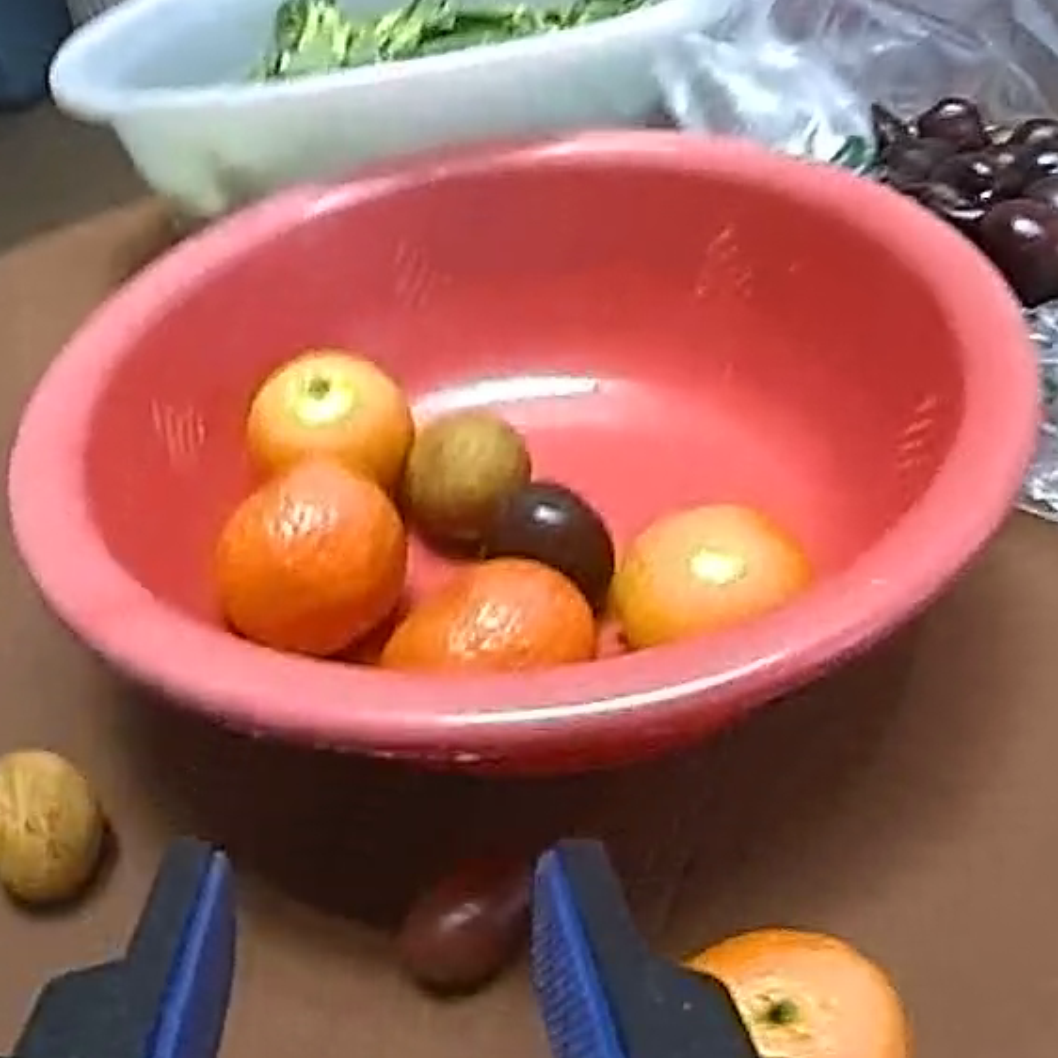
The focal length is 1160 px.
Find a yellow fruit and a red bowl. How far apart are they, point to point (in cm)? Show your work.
Yellow fruit: at (34, 819), depth: about 19.7 cm
Red bowl: at (693, 317), depth: about 27.2 cm
Offset across the image: about 17.6 cm
Depth offset = 27.2 - 19.7 = 7.5 cm
Distance = sqrt(offset across the image^2 + depth offset^2) = sqrt(17.6^2 + 7.5^2) = 19.1 cm
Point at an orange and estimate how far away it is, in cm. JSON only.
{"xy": [819, 1006], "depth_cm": 13.5}
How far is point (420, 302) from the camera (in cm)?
28.7
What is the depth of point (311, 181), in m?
0.299
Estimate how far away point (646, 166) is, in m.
0.266
